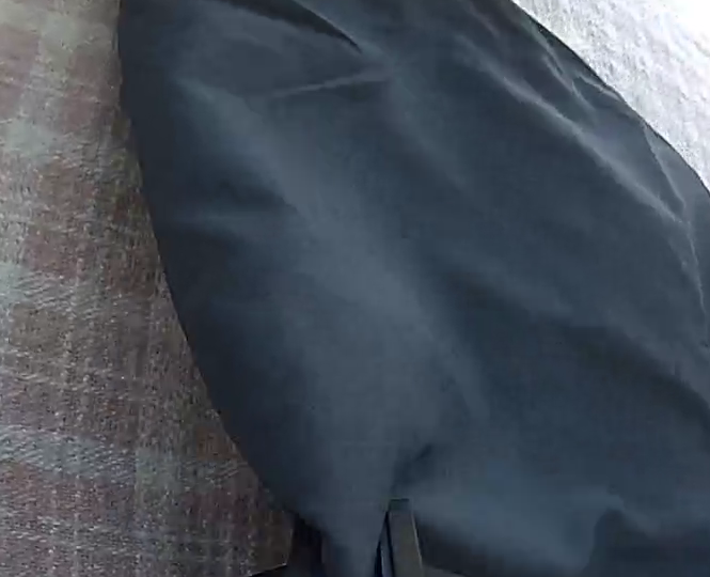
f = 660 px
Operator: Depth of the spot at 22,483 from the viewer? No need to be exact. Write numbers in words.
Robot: One hundred sixty millimetres.
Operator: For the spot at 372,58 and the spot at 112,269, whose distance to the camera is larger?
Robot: The spot at 372,58.
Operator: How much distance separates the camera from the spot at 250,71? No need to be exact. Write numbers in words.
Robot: Two hundred seven millimetres.
